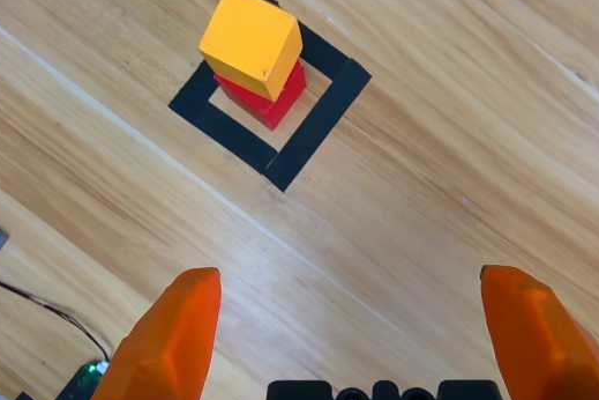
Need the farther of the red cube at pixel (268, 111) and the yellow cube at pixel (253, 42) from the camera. red cube
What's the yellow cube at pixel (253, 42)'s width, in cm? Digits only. 4.8
